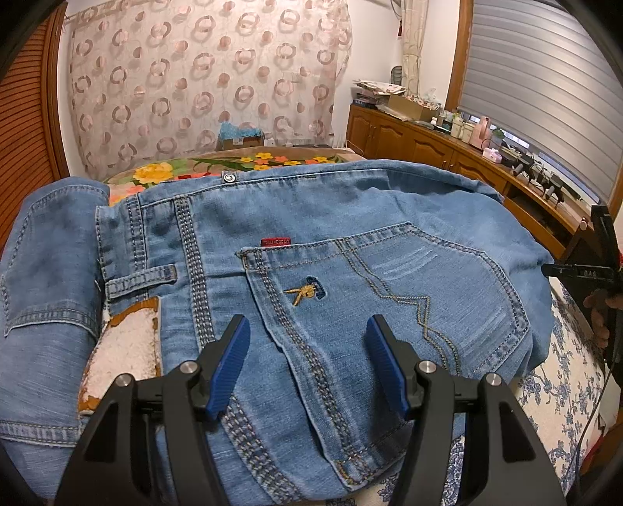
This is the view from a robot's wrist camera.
the surface at (492,177)-the patterned curtain at (203,78) closer to camera: the surface at (492,177)
lens-to-surface at (253,349) distance: 10.7 cm
the surface at (291,157) z-depth: 112.0 cm
which farther the surface at (363,250) vs the surface at (308,56): the surface at (308,56)
the surface at (375,259) z-depth: 16.3 cm
camera depth of the surface at (289,155): 113.5 cm
spatial distance the surface at (363,250) to the patterned curtain at (203,78): 180.8 cm
